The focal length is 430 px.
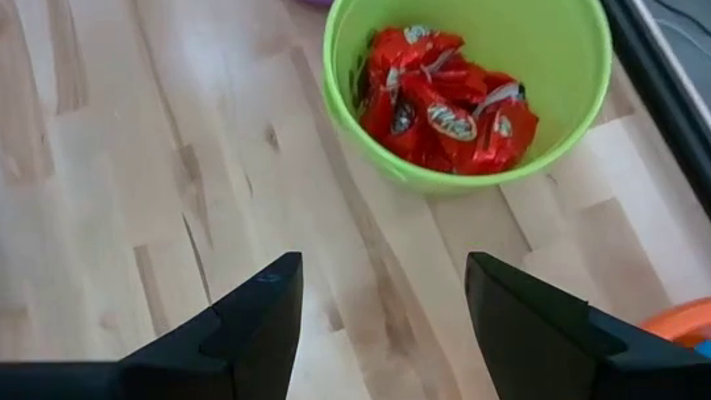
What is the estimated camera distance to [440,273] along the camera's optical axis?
1.013ft

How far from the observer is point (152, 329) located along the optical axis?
1.015 ft

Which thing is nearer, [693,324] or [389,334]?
[693,324]

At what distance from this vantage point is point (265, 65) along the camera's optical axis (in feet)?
1.150

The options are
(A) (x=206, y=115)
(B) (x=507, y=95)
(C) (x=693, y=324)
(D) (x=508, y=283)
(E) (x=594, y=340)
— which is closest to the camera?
(E) (x=594, y=340)

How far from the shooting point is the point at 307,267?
31.4 cm

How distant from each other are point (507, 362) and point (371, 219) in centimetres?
23.4

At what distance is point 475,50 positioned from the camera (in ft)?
1.006

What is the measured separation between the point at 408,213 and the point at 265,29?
0.194 metres

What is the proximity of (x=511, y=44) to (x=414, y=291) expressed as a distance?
0.181m

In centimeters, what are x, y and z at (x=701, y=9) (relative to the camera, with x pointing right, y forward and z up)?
(100.8, 124.7, 55.5)

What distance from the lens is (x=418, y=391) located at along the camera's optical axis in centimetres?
29.2

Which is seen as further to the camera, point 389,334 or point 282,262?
point 389,334

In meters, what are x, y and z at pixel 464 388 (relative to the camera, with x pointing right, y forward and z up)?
(0.074, 0.291, -0.129)

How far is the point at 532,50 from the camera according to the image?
272 mm

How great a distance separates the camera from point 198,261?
12.55 inches

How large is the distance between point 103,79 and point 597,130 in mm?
398

